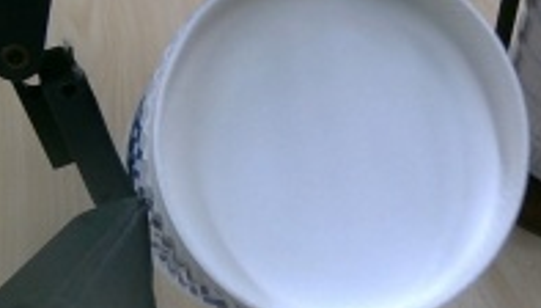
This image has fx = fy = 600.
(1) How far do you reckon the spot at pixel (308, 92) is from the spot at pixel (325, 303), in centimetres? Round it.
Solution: 3 cm.
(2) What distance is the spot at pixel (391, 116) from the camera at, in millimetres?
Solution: 79 mm.
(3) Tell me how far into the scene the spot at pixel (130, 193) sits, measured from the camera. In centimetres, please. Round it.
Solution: 13 cm.
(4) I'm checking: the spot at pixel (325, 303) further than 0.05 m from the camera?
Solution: Yes.
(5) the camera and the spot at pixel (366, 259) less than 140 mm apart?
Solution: Yes.
